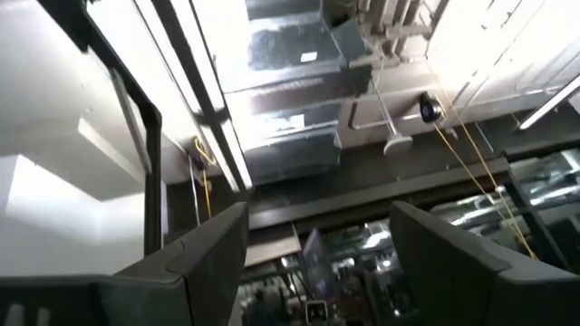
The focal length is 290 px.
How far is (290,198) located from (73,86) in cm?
244.8

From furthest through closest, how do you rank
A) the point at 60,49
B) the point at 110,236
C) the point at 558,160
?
the point at 558,160, the point at 110,236, the point at 60,49

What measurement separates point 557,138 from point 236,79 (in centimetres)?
481.9

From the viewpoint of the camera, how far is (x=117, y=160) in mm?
2615

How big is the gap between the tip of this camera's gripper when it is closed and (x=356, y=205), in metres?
3.679

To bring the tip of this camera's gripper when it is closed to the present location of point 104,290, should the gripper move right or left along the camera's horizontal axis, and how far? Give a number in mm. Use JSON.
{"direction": "left", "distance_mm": 35}

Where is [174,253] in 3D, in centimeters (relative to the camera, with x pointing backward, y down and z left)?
(-6.7, 2.1, 2.8)

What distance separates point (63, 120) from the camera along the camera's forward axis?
2.183m

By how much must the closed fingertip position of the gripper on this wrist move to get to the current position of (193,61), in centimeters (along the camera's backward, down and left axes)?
(-125.9, -49.7, 49.0)

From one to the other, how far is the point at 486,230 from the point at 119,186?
442.0 centimetres

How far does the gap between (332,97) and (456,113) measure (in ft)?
8.001

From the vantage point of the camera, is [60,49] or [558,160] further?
[558,160]

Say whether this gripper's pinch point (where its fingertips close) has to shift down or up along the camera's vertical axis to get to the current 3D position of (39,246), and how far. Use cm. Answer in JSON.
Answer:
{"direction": "down", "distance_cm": 61.6}

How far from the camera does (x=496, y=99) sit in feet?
12.972

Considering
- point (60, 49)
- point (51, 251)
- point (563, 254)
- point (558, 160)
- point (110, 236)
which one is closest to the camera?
point (60, 49)

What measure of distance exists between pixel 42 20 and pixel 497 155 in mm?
4995

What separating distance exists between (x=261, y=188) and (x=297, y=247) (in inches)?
33.64

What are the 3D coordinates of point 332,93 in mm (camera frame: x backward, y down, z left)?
(-2483, -589, -305)

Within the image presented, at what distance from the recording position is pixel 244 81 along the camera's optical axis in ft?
7.093

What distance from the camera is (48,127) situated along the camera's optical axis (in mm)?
2182

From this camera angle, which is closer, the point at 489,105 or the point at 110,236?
the point at 110,236

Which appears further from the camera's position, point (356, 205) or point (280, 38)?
point (356, 205)

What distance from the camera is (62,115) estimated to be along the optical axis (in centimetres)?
214.1

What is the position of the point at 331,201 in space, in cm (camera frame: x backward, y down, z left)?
(-366.7, 47.4, -43.9)

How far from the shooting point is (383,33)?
2331 mm

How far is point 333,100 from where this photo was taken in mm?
2572

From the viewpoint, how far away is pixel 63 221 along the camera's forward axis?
98.85 inches
